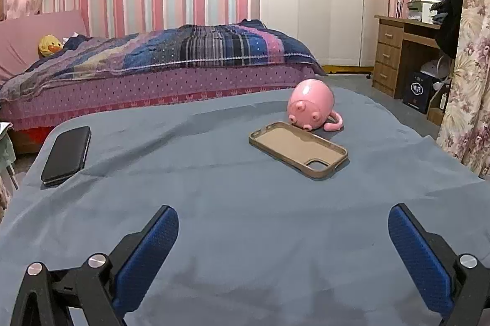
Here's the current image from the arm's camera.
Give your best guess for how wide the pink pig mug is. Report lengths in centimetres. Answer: About 8.8 cm.
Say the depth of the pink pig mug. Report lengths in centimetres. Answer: Depth: 41.6 cm.
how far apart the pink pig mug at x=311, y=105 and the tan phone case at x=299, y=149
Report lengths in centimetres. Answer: I'd say 8.0 cm.
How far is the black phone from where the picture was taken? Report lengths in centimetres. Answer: It's 31.1 cm away.
